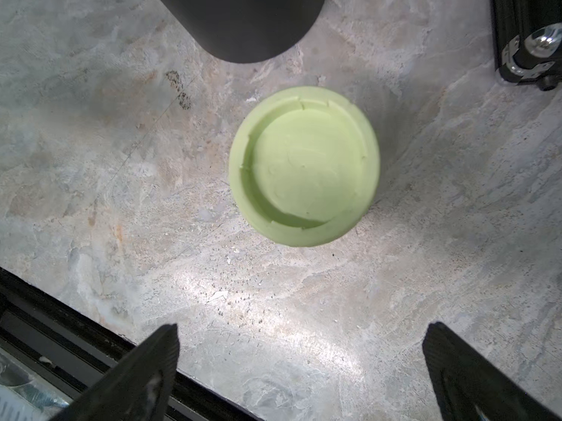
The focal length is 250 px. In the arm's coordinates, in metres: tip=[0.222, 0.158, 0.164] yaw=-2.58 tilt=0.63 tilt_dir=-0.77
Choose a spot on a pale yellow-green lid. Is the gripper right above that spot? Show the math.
Pale yellow-green lid: pixel (303, 152)
Going straight down, the gripper lands at: (324, 272)
Error right in the picture ≈ -0.003 m
Error up in the picture ≈ 0.078 m
Picture right, in the arm's axes = (cos(yaw), sin(yaw)) = (cos(-2.58), sin(-2.58)) = (-0.846, -0.533)
Picture up, in the arm's axes = (-sin(yaw), cos(yaw)) = (0.533, -0.846)
Move = error right × picture right + error up × picture up = -0.003 × (-0.846, -0.533) + 0.078 × (0.533, -0.846) = (0.044, -0.064) m
Target = tip + move = (0.222, 0.158) + (0.044, -0.064) = (0.266, 0.094) m
Length of the move = √(0.044² + (-0.064)²) = 0.078 m
Lined up (within 0.02 m)? 0.078 ≥ 0.02, so no
